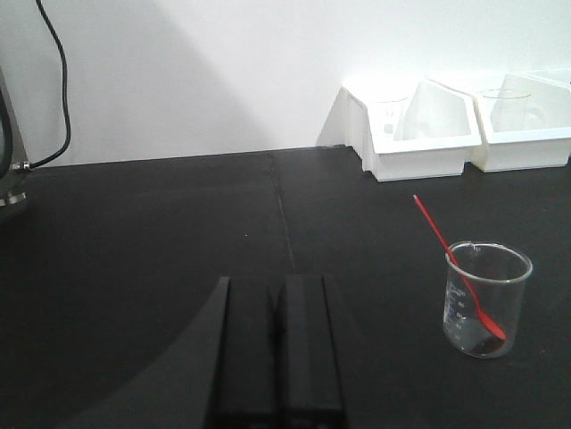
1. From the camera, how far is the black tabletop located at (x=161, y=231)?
55.2 cm
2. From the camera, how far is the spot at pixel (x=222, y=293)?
10.6 cm
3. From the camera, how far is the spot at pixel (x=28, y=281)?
46.7 cm
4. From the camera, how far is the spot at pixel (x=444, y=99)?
69.8 cm
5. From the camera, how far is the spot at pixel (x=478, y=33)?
78.6 cm
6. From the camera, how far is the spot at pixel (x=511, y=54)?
80.7 cm
